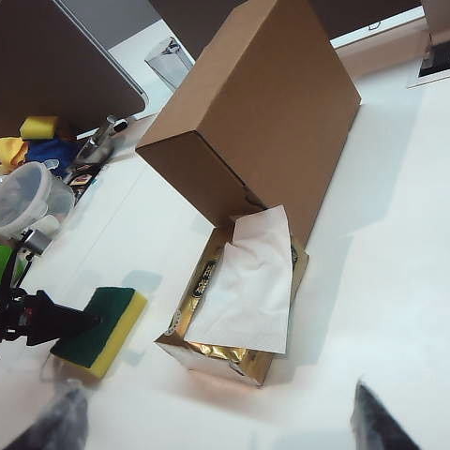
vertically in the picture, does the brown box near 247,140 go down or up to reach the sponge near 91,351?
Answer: down
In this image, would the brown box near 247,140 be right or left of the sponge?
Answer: right
